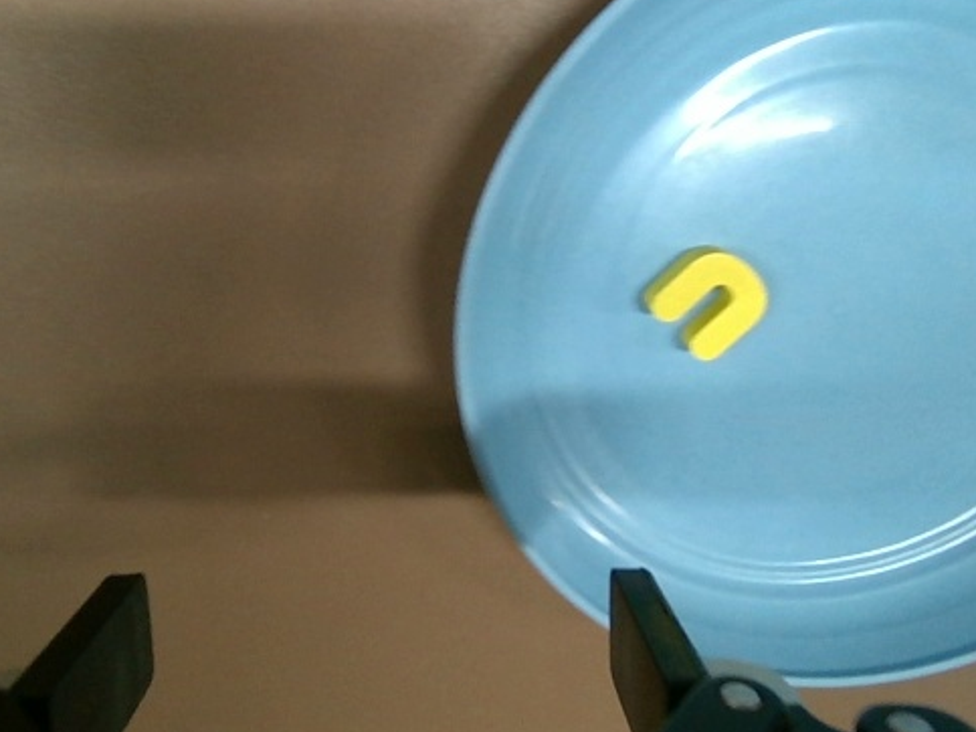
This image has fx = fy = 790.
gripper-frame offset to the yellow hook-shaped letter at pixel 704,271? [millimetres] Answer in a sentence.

The gripper should go 75 mm to the right, 63 mm up and 28 mm forward.

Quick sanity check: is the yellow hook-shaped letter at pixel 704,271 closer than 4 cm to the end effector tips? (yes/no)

No.

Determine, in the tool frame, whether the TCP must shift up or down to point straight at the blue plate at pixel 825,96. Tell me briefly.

Move up.

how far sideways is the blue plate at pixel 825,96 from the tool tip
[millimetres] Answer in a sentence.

Measured sideways from the fingers, the position of the blue plate at pixel 825,96 is 102 mm to the right.

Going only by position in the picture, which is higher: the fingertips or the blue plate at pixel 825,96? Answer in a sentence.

In the picture, the blue plate at pixel 825,96 appears higher than the fingertips.

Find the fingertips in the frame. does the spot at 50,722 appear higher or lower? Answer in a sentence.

The spot at 50,722 is lower in the frame.

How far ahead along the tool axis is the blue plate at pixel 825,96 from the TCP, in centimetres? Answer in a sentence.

The forward distance from the fingertips along the approach axis to the blue plate at pixel 825,96 is 2.7 cm.

